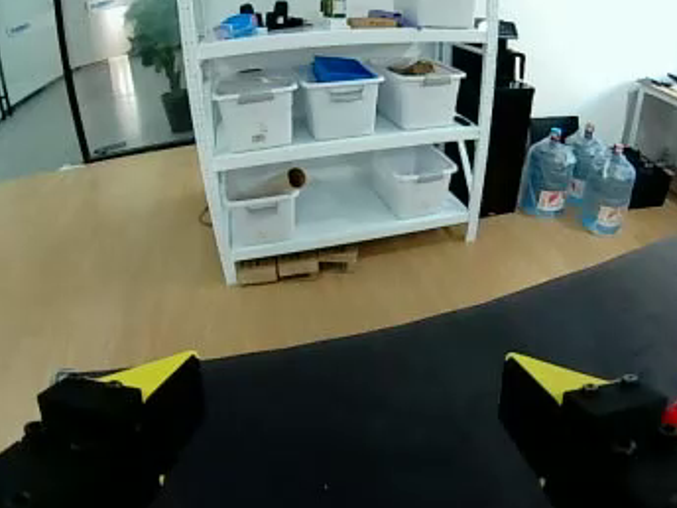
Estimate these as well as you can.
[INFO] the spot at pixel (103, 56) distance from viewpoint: 2.30 meters
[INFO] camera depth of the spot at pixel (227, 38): 1.21 meters
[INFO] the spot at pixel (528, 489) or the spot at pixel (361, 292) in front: the spot at pixel (528, 489)
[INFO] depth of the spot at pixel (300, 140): 1.45 meters
